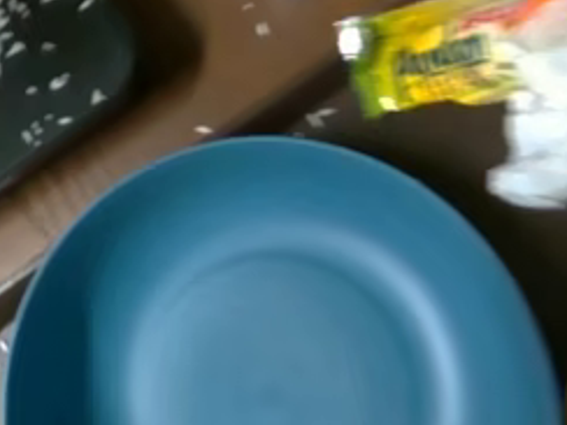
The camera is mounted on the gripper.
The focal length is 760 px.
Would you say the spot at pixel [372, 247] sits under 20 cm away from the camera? no
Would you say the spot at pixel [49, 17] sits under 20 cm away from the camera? no
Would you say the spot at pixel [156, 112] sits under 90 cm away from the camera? yes
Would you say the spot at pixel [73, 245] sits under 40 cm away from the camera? yes
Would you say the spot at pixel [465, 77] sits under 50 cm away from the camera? yes
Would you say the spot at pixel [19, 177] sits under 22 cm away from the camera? no
